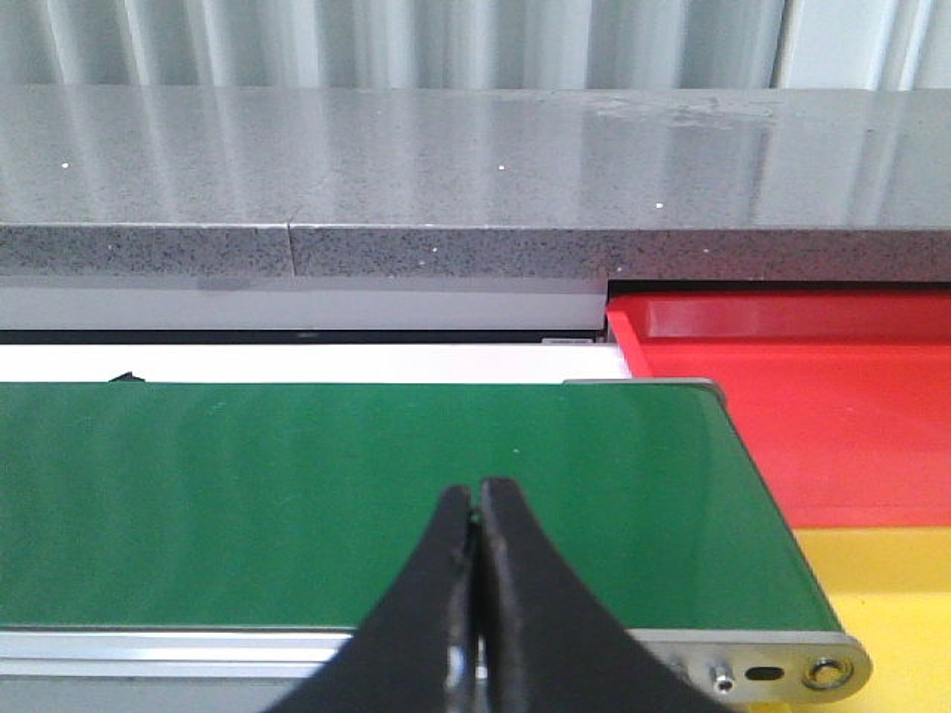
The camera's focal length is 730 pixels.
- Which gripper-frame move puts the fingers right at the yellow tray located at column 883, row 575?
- right by 18.1 centimetres, down by 14.5 centimetres, forward by 17.7 centimetres
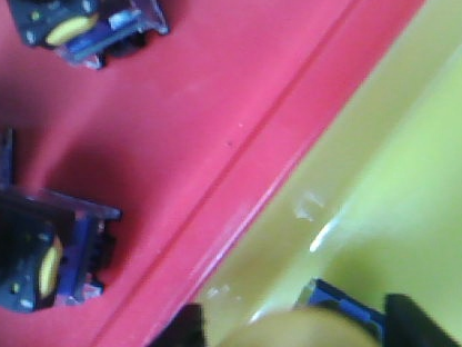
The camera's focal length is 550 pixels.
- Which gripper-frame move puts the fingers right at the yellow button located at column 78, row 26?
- left by 5.9 centimetres, up by 6.1 centimetres, forward by 5.4 centimetres
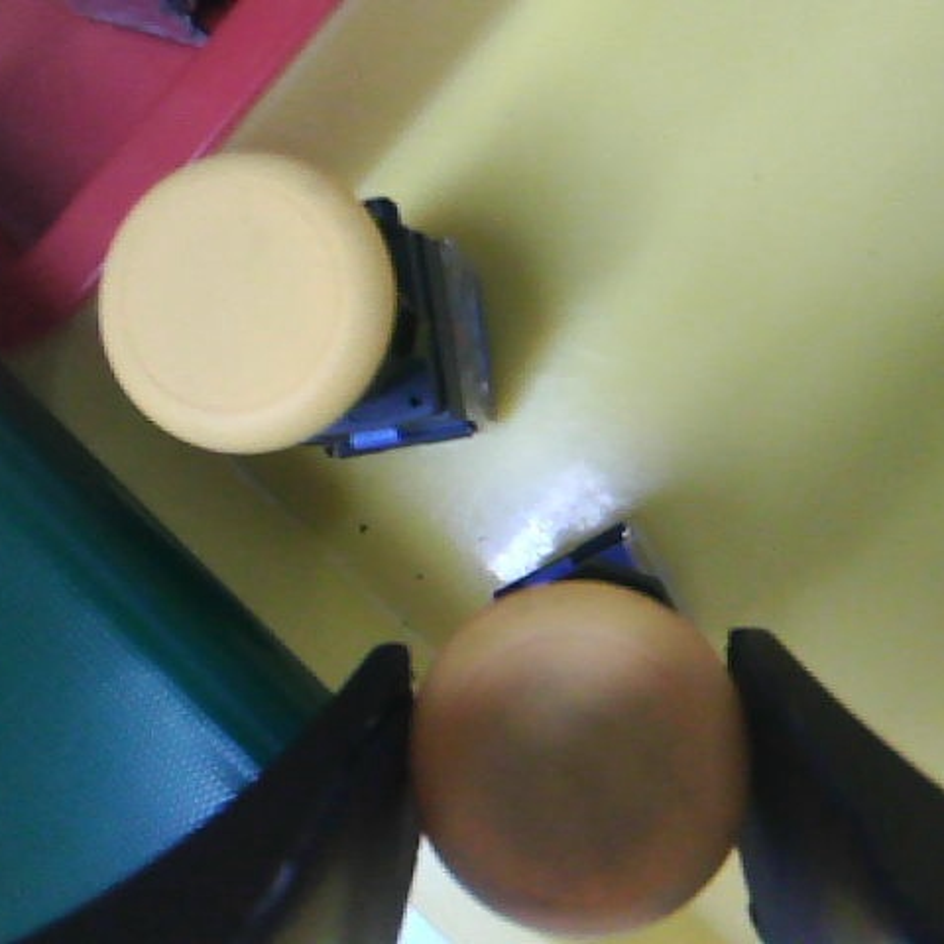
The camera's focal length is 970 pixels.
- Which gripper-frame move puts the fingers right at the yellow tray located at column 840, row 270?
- right by 5.0 centimetres, up by 3.8 centimetres, forward by 8.8 centimetres
